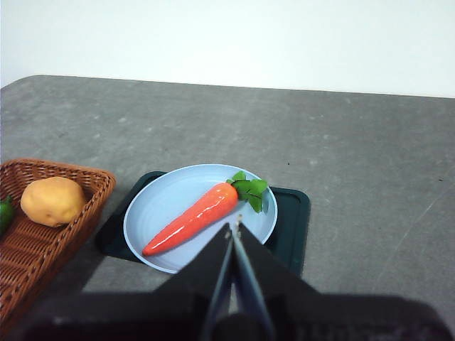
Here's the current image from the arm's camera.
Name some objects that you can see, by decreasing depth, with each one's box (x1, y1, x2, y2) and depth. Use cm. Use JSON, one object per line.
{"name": "light blue plate", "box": [124, 164, 277, 274], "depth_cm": 46.1}
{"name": "green pepper", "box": [0, 195, 14, 236], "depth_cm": 43.7}
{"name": "orange carrot", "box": [142, 183, 238, 256], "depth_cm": 41.5}
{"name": "brown wicker basket", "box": [0, 159, 115, 338], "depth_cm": 40.6}
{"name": "dark green tray", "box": [95, 171, 310, 276], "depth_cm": 40.1}
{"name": "yellow potato", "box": [21, 177, 86, 227], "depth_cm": 39.4}

